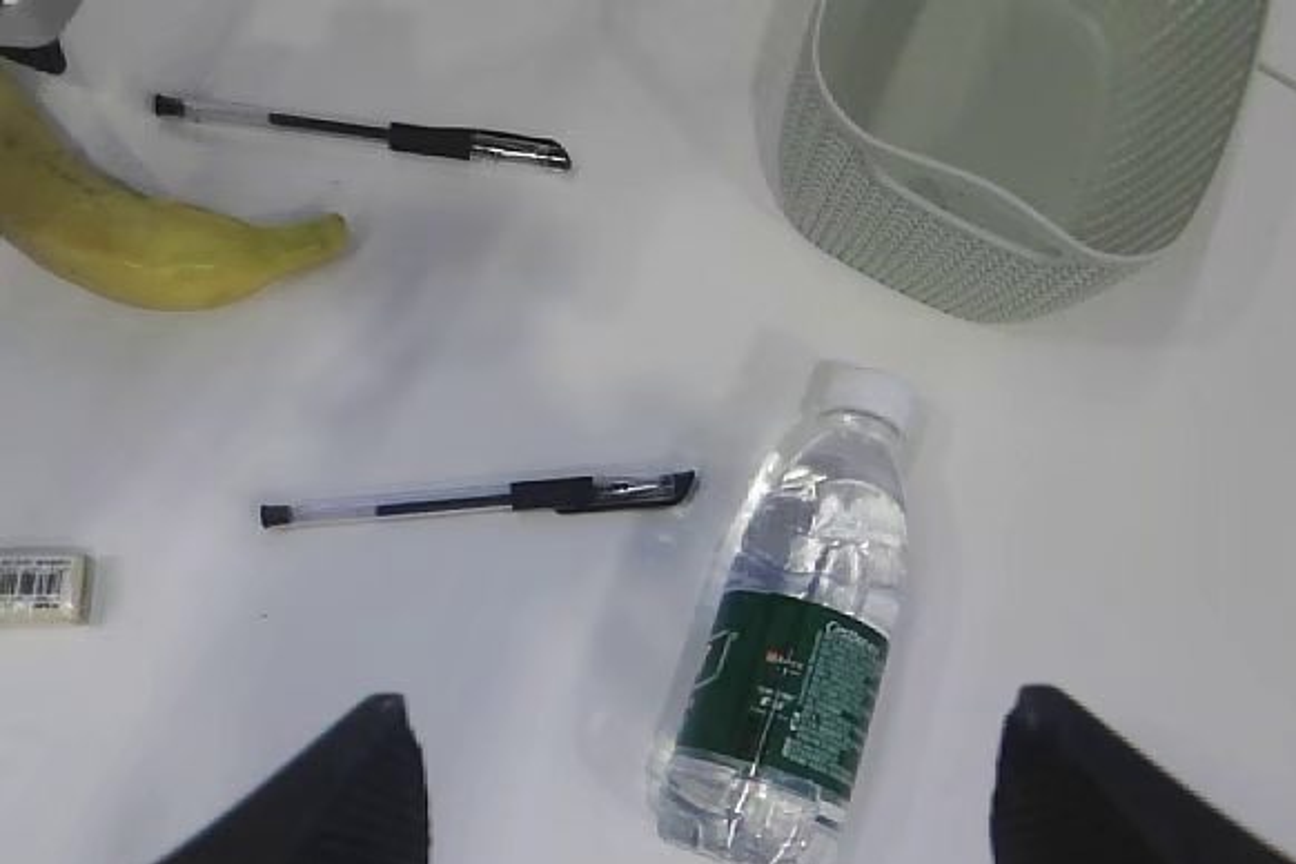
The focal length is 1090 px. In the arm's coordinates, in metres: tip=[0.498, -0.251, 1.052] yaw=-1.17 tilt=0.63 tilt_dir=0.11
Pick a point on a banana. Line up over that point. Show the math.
Banana: at (141, 250)
Going straight down, the gripper lands at: (532, 695)
Offset right in the picture ~ -0.129 m
Offset up in the picture ~ 0.146 m
Picture right, in the arm's axes = (cos(yaw), sin(yaw)) = (cos(-1.17), sin(-1.17)) = (0.390, -0.921)
Picture up, in the arm's axes = (-sin(yaw), cos(yaw)) = (0.921, 0.390)
Move = offset right * picture right + offset up * picture up = -0.129 * (0.390, -0.921) + 0.146 * (0.921, 0.390) = (0.084, 0.176) m
Goal = tip + move = (0.498, -0.251) + (0.084, 0.176) = (0.582, -0.075) m
Length of the move = sqrt(0.084**2 + 0.176**2) = 0.195 m
Lined up to begin with (within 0.02 m)? 0.195 >= 0.02, so no
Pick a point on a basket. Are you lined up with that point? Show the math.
Basket: at (996, 156)
Going straight down, the gripper lands at: (532, 695)
Offset right in the picture ~ 0.200 m
Offset up in the picture ~ 0.230 m
Picture right, in the arm's axes = (cos(yaw), sin(yaw)) = (cos(-1.17), sin(-1.17)) = (0.390, -0.921)
Picture up, in the arm's axes = (-sin(yaw), cos(yaw)) = (0.921, 0.390)
Move = offset right * picture right + offset up * picture up = 0.200 * (0.390, -0.921) + 0.230 * (0.921, 0.390) = (0.290, -0.095) m
Goal = tip + move = (0.498, -0.251) + (0.290, -0.095) = (0.788, -0.346) m
Length of the move = sqrt(0.290**2 + (-0.095)**2) = 0.305 m
Lined up (within 0.02 m)? 0.305 >= 0.02, so no
